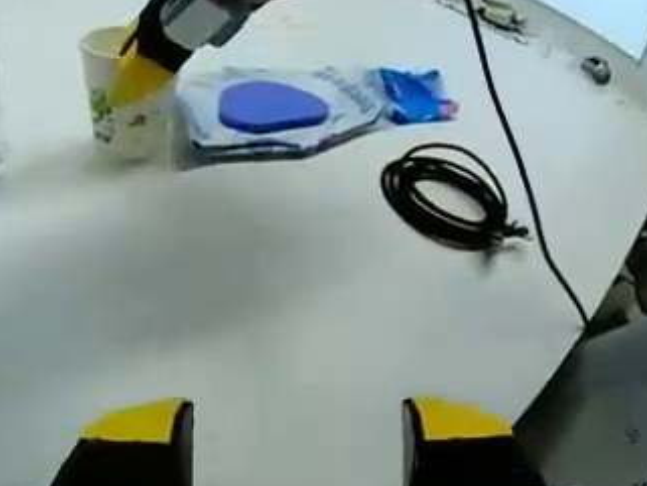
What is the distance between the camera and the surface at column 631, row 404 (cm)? 19.3 cm
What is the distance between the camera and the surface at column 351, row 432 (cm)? 17.9 cm
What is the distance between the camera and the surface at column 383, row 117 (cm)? 42.4 cm
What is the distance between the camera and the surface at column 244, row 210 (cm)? 26.5 cm
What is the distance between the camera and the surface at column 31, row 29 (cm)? 39.0 cm
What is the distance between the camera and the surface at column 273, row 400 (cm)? 18.0 cm
